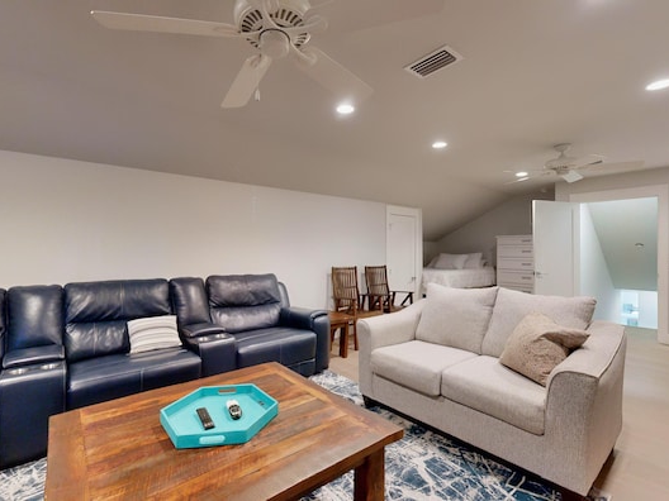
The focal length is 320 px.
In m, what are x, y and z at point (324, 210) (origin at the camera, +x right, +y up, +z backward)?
(-0.16, 0.62, -5.00)

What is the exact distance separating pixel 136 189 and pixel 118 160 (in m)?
0.33

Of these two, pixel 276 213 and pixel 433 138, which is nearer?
pixel 433 138

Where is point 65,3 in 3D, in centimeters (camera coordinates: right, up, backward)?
(-131, 120, -150)

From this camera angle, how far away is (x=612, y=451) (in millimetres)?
2132

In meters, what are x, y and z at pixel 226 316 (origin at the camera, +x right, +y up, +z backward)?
(-1.14, -0.70, -3.33)

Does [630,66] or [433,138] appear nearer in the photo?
[630,66]

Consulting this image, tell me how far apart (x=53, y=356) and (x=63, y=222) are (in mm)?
1469

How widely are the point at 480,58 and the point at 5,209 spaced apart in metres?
3.88

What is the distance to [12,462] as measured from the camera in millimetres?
1780

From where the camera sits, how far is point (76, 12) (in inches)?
61.5

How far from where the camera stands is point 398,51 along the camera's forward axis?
1.94 metres

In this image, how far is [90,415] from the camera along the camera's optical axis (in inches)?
54.9

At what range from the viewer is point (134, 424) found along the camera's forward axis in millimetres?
1335

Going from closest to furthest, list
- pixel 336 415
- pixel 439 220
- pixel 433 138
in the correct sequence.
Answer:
pixel 336 415
pixel 433 138
pixel 439 220

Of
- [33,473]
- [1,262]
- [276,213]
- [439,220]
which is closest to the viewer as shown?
[33,473]

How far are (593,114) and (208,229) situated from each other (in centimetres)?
401

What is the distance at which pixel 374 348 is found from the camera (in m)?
2.54

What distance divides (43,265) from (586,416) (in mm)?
4092

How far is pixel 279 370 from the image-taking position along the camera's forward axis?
2010 millimetres

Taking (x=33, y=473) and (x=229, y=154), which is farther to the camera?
(x=229, y=154)

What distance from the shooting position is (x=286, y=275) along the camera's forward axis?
4.49 meters

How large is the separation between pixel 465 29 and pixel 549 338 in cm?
180
